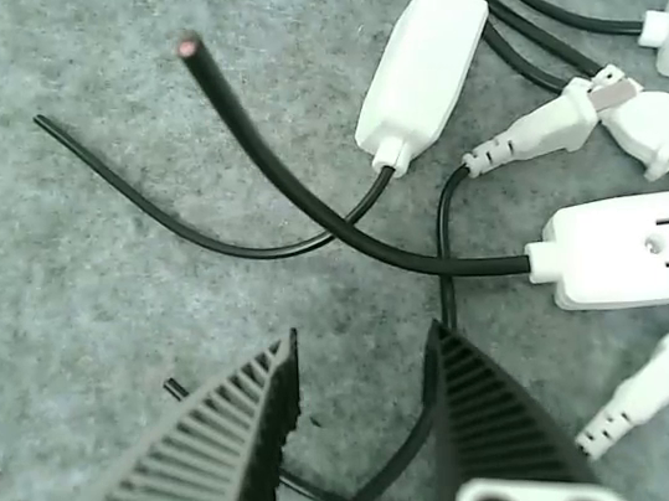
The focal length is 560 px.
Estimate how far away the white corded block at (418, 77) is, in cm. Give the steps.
True size ≈ 2.5 cm
Opposite edges: (381, 62), (458, 93)
Size in pixels = √((458 - 381)² + (93 - 62)²) = 83 px
Depth = focal length × true size / size in pixels = 560 × 2.5 / 83 = 16.9 cm
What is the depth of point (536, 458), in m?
0.085
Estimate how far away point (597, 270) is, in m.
0.154
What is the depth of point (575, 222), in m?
0.158
